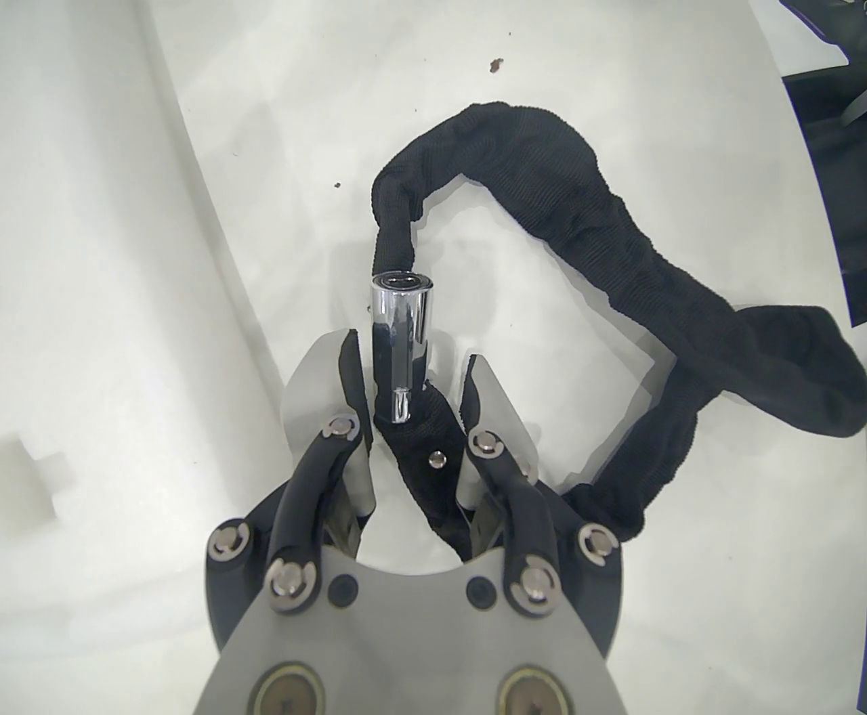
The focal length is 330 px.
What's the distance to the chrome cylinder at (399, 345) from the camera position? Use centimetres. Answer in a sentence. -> The depth of the chrome cylinder at (399, 345) is 9.9 cm.
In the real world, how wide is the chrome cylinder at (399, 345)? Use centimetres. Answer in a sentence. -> Side to side, the width of the chrome cylinder at (399, 345) is about 1.7 cm.
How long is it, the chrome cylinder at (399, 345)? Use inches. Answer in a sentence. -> Based on the photo, the length of the chrome cylinder at (399, 345) is estimated at 2.0 in.
